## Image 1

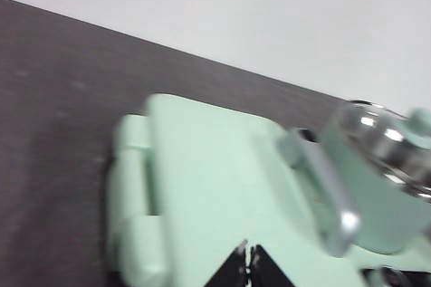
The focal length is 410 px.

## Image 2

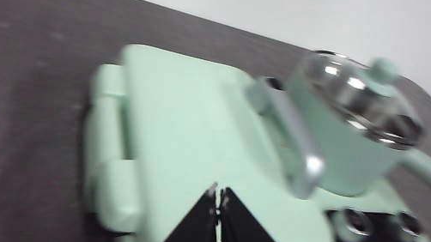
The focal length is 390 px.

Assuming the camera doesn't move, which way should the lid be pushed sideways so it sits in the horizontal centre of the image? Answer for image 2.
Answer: Left.
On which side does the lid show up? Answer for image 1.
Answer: Right.
